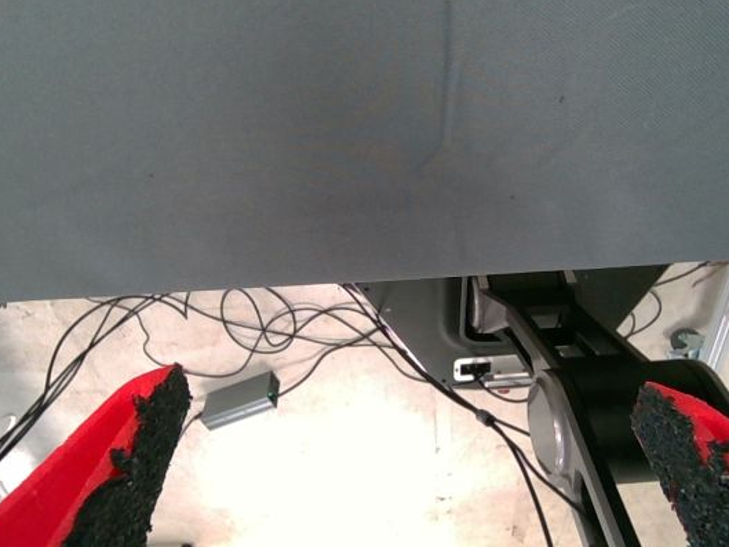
front-most of the black stand at (602, 397), the surface at (546, 70)	the surface at (546, 70)
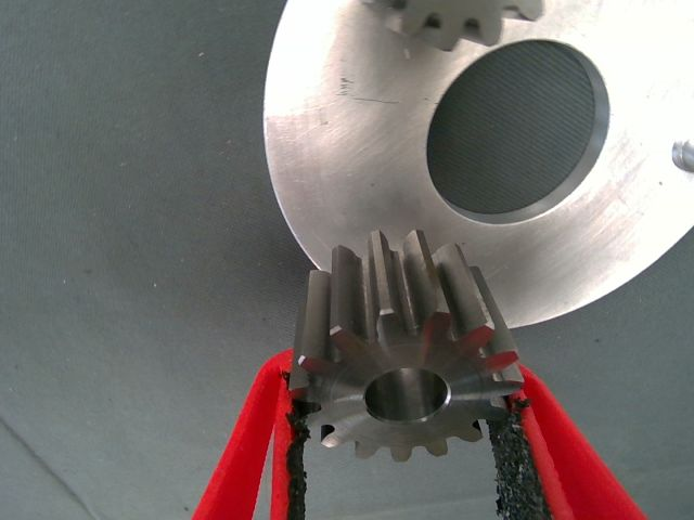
front-most of the silvery planetary gear at (401, 358), the round silver carrier disc at (347, 142)	the silvery planetary gear
